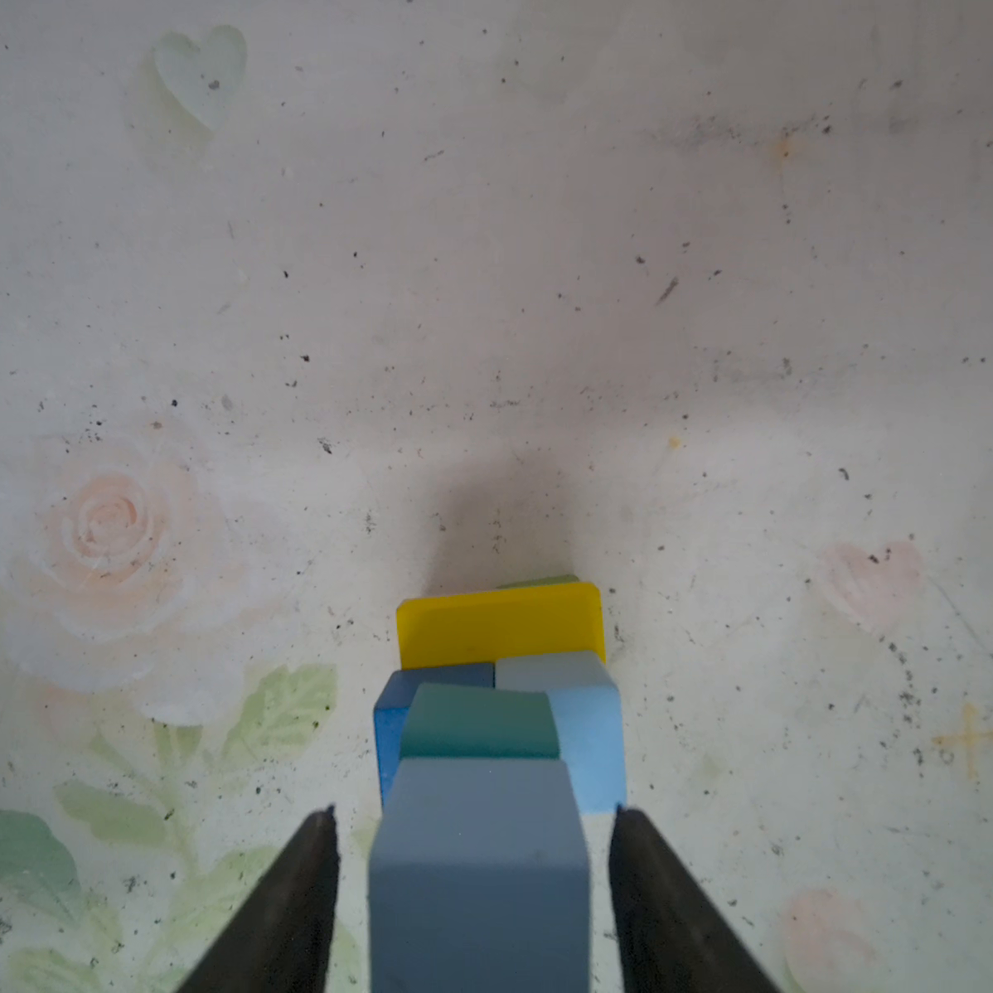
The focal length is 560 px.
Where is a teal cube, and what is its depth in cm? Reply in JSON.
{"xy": [478, 726], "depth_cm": 10.9}
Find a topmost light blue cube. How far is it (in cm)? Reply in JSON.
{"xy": [478, 878], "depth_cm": 7.4}
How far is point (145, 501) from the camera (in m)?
0.209
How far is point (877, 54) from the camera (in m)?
0.192
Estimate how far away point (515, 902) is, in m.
0.074
